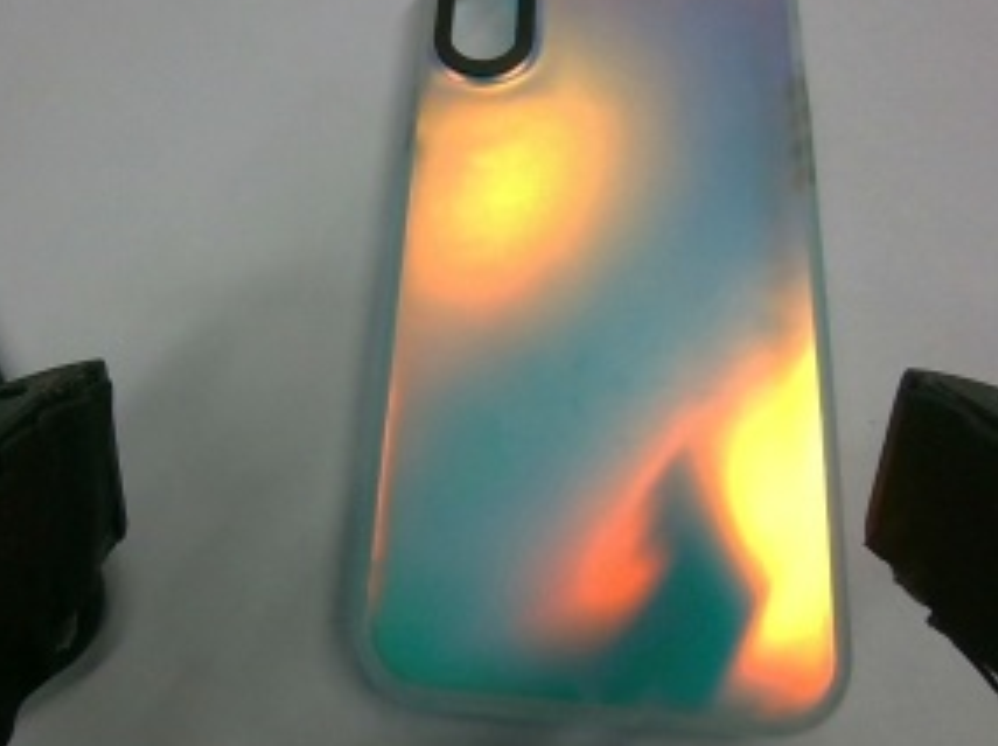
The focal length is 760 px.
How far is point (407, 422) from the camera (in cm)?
13.4
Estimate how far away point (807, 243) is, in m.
0.14
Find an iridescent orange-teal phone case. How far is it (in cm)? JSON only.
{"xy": [600, 327], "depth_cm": 13.8}
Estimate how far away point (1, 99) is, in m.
0.16
